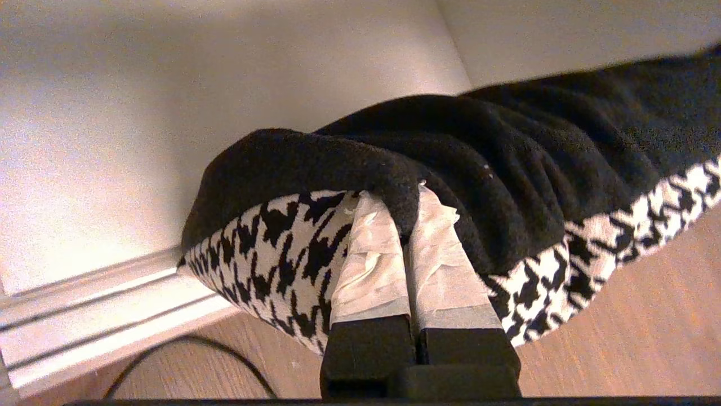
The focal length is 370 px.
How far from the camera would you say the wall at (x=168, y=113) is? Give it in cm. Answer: Approximately 50.8 centimetres.
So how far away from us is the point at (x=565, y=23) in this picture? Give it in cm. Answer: The point at (x=565, y=23) sits about 55.4 centimetres away.
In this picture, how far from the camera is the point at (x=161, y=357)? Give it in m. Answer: Its depth is about 0.481 metres.
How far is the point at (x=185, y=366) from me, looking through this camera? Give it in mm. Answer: Close to 491 millimetres.
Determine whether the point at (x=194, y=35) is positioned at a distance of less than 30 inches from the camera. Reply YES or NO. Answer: YES.
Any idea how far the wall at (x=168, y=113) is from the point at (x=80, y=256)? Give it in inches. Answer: The distance is about 8.6 inches.
